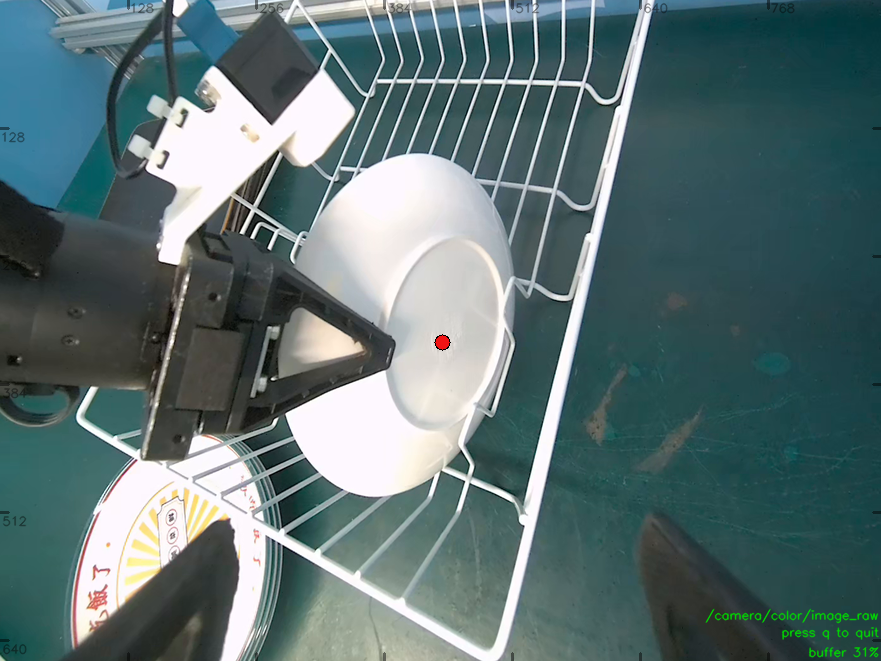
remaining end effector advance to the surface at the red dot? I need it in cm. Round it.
15 centimeters

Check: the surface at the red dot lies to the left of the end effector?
nope

